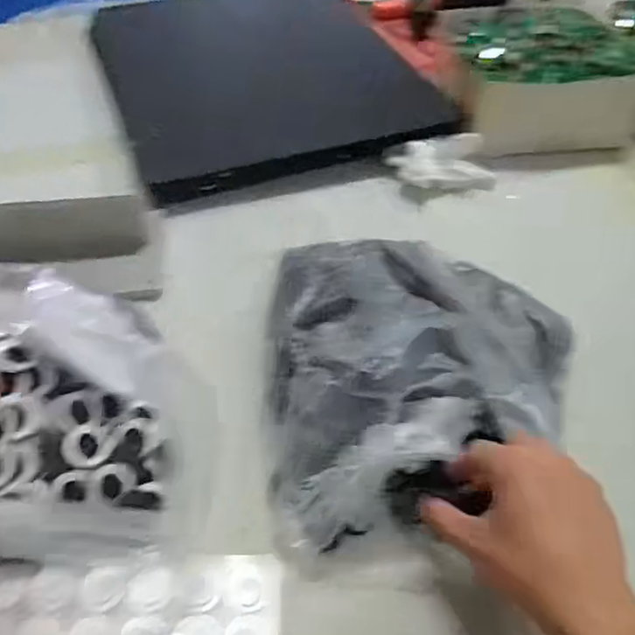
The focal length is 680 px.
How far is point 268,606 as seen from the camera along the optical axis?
399 mm

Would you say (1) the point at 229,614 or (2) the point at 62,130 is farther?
(2) the point at 62,130

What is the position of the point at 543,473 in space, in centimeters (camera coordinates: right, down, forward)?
(13.1, 9.1, 39.5)

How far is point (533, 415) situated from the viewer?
48.7cm

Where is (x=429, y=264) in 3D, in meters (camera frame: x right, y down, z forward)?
(0.093, -0.044, 0.567)

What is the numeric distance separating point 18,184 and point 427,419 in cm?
54.5

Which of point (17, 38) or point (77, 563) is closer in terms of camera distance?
point (77, 563)

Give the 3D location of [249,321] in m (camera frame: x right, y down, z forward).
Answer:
(-0.059, 0.003, 0.589)

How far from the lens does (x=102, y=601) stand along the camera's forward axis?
39.6 cm

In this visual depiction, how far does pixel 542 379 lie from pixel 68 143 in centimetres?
60.3

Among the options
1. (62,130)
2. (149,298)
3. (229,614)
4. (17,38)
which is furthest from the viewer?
(17,38)

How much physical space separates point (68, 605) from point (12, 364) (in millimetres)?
152

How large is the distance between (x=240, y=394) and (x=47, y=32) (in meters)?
0.75

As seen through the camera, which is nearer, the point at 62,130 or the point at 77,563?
the point at 77,563

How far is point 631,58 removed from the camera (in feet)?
2.54

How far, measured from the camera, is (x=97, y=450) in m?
0.44

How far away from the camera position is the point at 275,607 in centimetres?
39.9

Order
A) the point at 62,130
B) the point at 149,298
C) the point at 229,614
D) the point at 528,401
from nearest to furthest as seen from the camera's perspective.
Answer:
the point at 229,614 < the point at 528,401 < the point at 149,298 < the point at 62,130

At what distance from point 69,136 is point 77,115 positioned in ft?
0.14

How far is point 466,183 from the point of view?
2.390ft

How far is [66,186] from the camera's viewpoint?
753 millimetres

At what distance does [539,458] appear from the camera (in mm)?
403

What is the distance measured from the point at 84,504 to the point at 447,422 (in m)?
0.24
